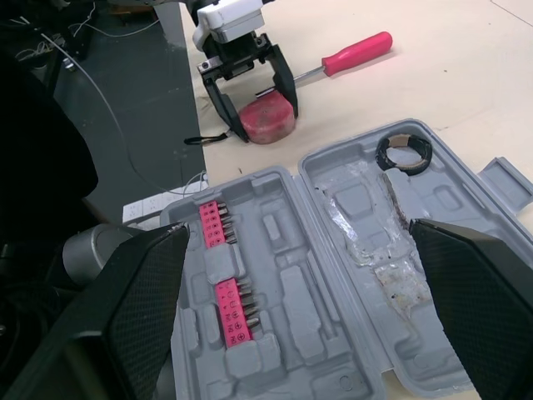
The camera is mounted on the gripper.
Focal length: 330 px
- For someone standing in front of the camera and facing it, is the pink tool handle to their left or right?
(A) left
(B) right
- A
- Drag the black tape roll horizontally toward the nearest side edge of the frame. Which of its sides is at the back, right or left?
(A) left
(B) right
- A
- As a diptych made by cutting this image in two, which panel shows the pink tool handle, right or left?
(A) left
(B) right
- B
